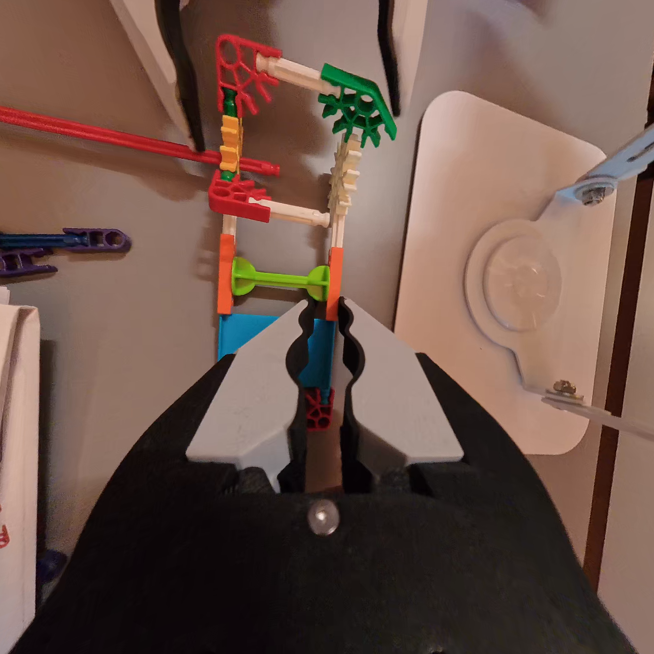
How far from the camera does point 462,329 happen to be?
0.581 feet

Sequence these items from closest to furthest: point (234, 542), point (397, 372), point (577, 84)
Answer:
point (234, 542) → point (397, 372) → point (577, 84)

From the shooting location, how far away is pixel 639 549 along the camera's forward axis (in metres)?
0.226

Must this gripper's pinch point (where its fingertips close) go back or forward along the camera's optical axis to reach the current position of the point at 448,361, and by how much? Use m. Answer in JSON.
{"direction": "forward", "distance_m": 0.023}

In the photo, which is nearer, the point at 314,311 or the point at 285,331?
the point at 285,331

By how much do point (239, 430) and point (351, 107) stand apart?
0.126 meters

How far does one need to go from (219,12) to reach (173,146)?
0.258 feet

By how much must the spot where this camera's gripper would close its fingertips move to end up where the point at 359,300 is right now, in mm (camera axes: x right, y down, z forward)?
(19, -1, 11)

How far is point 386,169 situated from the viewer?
166 millimetres

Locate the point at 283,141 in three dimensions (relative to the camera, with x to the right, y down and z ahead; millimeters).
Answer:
(-24, -102, 150)

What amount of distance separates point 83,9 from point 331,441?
24.3cm

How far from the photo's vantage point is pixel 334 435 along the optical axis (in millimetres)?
160

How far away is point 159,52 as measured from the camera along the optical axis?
92 mm

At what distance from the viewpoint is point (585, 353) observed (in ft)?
0.665

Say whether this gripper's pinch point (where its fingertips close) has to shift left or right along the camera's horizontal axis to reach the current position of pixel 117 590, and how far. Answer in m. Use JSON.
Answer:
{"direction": "left", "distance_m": 0.032}

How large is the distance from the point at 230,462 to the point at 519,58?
0.293 m

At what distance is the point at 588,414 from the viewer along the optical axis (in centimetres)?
14.3

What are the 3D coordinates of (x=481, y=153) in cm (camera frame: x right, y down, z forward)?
(10.1, -11.3, 17.9)

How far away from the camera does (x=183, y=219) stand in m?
0.139

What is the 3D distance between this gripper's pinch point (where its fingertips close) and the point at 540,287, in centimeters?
14.4

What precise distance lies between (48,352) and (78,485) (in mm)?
64

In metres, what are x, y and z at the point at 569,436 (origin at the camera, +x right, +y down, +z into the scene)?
(0.178, 0.080, 0.201)

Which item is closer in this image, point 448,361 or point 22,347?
point 22,347

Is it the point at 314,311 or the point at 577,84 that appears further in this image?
the point at 577,84

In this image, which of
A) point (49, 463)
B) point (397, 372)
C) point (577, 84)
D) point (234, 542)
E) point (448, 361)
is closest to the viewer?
point (234, 542)

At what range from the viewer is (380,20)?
98 millimetres

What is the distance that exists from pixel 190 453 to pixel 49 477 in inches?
4.79
